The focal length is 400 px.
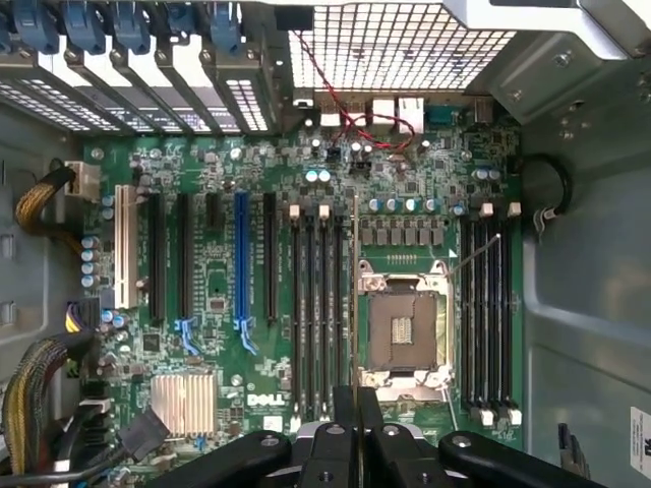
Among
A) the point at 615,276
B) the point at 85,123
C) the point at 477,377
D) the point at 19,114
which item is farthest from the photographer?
the point at 477,377

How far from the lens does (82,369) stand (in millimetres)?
268

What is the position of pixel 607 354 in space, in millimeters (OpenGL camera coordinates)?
(153, -57, -213)

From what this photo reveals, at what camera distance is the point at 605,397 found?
215mm

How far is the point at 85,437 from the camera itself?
27.9 cm

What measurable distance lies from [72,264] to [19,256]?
0.157 feet

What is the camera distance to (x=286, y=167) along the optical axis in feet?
0.97

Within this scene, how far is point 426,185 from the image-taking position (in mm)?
298

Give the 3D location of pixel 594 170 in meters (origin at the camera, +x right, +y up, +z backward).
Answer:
(0.152, 0.044, -0.223)

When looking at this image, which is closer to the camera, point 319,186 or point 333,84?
point 333,84

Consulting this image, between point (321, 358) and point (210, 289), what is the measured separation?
0.315 ft

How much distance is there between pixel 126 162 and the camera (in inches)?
11.47

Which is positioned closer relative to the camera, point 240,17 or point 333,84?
point 240,17

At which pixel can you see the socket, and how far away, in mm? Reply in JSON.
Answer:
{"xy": [406, 329], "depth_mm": 295}

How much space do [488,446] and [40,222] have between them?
26.5 cm

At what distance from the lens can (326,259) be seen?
11.46 inches

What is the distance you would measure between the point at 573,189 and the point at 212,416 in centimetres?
28.4

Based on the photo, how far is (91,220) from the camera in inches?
11.38
